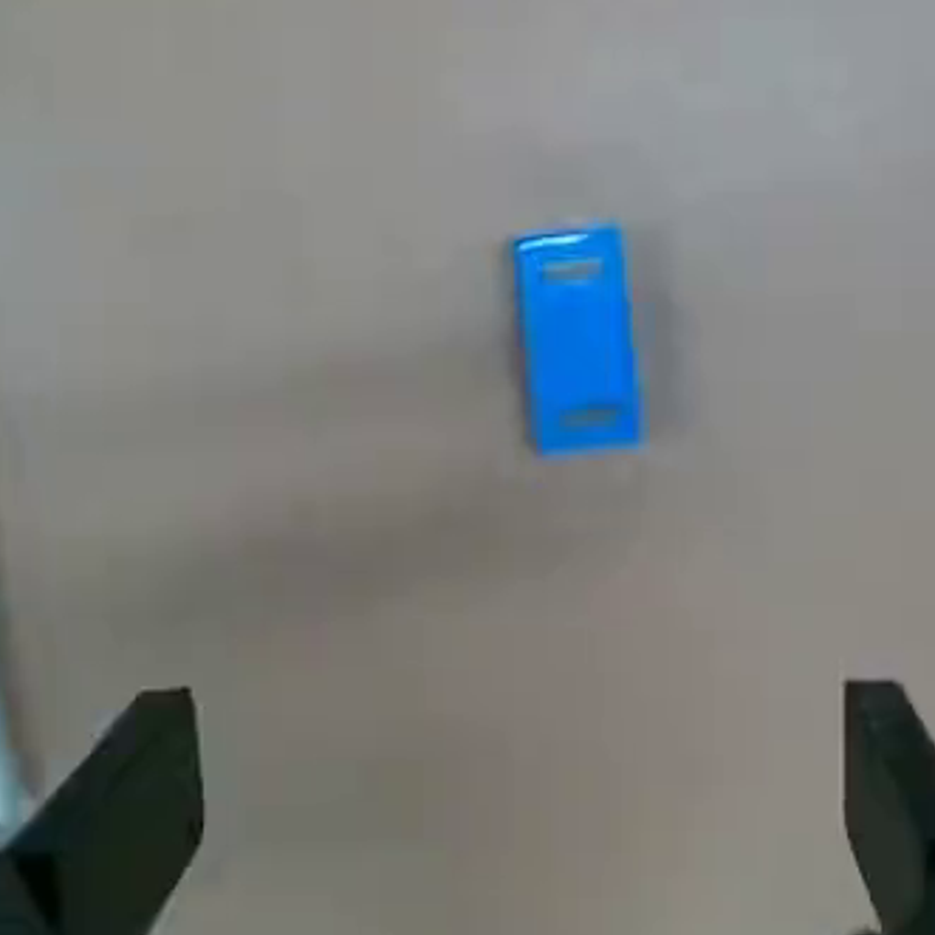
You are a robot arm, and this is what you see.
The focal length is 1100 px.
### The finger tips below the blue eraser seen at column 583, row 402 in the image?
Yes.

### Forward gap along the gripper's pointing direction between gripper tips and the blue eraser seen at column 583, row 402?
37.9 centimeters.

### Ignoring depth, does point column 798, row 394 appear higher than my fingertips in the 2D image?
Yes.

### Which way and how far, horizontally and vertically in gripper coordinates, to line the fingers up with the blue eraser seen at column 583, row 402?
0.3 centimeters to the right; 3.6 centimeters down.

